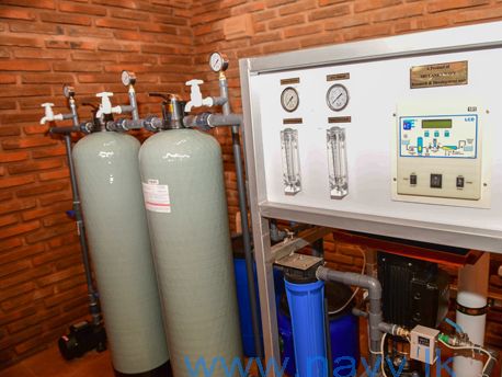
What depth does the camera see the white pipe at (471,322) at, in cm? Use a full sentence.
The camera is separated from the white pipe at (471,322) by 223.3 cm.
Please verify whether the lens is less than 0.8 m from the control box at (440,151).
nope
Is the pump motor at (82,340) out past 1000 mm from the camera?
yep
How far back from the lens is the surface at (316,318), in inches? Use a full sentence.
In this image, the depth of the surface at (316,318) is roughly 83.6 in.
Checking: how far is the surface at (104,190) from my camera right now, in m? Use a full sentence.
The surface at (104,190) lies at roughly 2.493 m from the camera.
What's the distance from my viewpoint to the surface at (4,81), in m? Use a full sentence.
From the lens, the surface at (4,81) is about 2.949 m away.
